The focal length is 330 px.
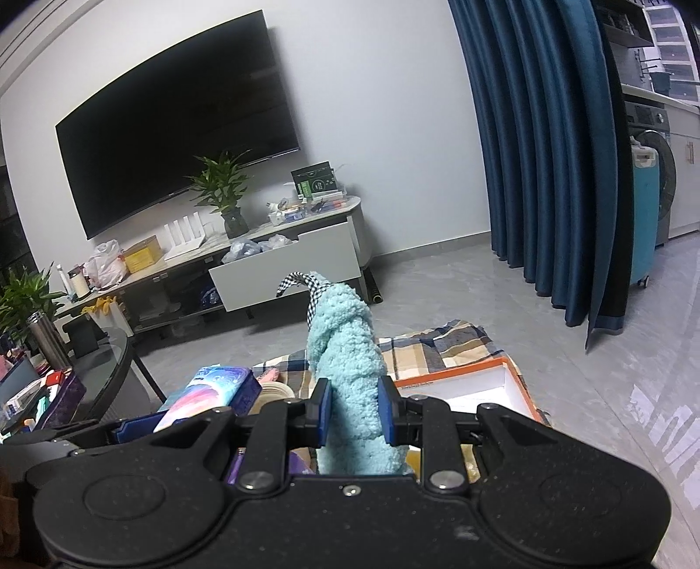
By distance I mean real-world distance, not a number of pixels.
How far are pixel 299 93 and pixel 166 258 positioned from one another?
1.044 meters

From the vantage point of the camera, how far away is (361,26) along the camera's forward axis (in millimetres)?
1154

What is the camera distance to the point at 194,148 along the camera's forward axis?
1298 millimetres

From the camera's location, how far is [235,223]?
135.9cm

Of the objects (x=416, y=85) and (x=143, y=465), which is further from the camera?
(x=416, y=85)

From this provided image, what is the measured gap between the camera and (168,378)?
1290 millimetres

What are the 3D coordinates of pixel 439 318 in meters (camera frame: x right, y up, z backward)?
(0.333, -0.055, -1.235)

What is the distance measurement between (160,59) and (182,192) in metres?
0.752

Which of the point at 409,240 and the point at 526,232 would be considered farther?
the point at 409,240

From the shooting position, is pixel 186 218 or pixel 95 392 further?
pixel 186 218

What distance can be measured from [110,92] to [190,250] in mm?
1060

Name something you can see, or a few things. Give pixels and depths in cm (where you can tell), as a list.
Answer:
- fluffy light-blue cloth [346,363]: 12.5 cm
- orange-rimmed white box [490,381]: 37.3 cm
- glass table [101,372]

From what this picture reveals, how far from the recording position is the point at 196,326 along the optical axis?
5.242 ft

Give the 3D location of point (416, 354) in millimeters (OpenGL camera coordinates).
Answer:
(93, -75, -478)

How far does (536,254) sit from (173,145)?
172.8 cm

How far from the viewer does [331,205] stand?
134.8cm

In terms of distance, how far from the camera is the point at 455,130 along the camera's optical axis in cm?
142.1

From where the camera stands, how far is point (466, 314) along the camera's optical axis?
1214 millimetres
